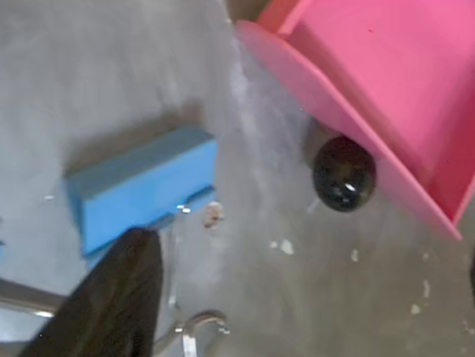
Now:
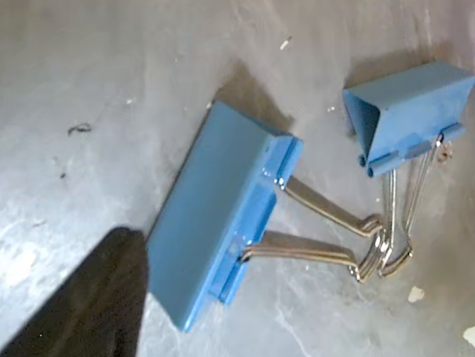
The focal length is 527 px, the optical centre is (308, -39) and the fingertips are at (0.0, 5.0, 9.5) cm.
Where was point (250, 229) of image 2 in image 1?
out of view
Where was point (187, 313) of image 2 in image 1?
out of view
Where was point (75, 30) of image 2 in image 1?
out of view
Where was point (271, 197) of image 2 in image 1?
out of view
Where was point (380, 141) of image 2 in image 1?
[96, 228]
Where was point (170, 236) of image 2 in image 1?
out of view
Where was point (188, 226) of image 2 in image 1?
out of view
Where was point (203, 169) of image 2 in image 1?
out of view
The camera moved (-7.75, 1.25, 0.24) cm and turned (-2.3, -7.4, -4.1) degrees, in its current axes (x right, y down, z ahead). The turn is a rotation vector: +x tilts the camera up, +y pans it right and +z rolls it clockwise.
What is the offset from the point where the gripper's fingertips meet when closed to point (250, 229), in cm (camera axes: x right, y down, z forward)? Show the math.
In image 1: out of view, so can't triangulate
Estimated depth ≈ 15.6 cm
Right of the camera ≈ -1.7 cm
Down from the camera ≈ 7.4 cm
Offset = (right, down, depth) - fingertips = (-1.7, 7.4, 15.6) - (0.0, 5.0, 9.5) = (-1.7, 2.4, 6.1) cm
If I closed now, would that point be between the fingertips? no
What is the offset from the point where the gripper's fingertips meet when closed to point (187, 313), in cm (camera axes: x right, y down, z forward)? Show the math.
In image 1: out of view, so can't triangulate
Estimated depth ≈ 13.8 cm
Right of the camera ≈ -3.2 cm
Down from the camera ≈ 8.6 cm
Offset = (right, down, depth) - fingertips = (-3.2, 8.6, 13.8) - (0.0, 5.0, 9.5) = (-3.2, 3.6, 4.3) cm
If I closed now, would that point be between the fingertips? no
